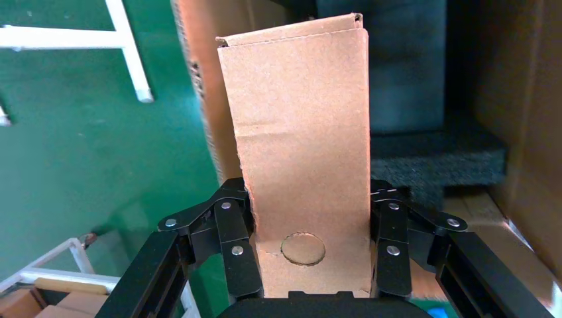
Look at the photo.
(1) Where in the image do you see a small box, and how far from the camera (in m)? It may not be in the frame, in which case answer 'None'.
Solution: (301, 132), 0.12 m
